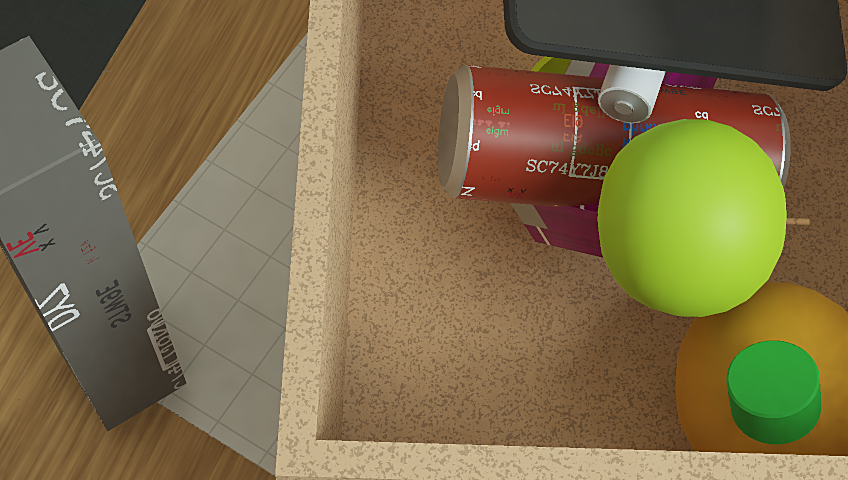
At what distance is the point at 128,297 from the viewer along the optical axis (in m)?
0.49

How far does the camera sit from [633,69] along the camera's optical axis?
0.52 m

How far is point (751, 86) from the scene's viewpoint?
0.66 meters

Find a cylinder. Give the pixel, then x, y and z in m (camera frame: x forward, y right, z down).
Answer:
[774, 392], at (0.482, 0.121, 0.053)

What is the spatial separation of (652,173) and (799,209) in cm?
17.2

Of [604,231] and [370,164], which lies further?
[370,164]

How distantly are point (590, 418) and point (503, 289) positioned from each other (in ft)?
0.23

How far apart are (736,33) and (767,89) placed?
12.9cm

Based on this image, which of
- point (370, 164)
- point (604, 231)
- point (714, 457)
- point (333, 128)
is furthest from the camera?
point (370, 164)

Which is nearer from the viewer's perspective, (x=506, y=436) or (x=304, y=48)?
(x=506, y=436)

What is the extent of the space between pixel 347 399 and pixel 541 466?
0.640 feet

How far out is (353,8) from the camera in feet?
1.83

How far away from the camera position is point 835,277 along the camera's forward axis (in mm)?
616

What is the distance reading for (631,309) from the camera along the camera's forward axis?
1.989ft

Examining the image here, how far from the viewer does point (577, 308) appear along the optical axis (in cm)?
60.6

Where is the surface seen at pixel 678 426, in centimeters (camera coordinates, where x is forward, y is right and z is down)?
(58.3, 10.6, 7.8)

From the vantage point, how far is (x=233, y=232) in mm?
619

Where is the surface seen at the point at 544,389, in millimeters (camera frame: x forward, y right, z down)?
(589, 51, 63)
